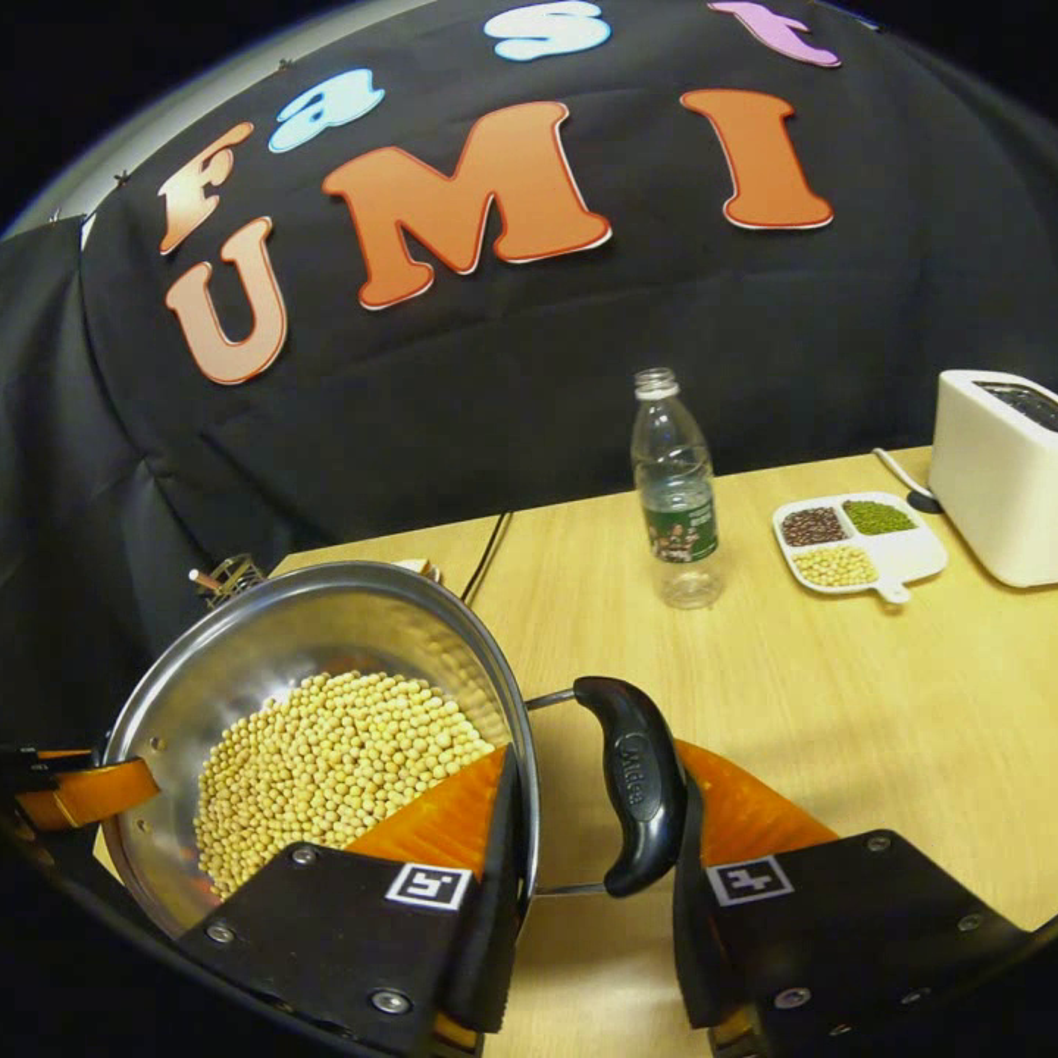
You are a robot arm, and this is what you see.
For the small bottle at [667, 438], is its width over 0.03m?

yes

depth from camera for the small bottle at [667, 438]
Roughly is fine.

0.34m

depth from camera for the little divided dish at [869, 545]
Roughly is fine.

0.39m

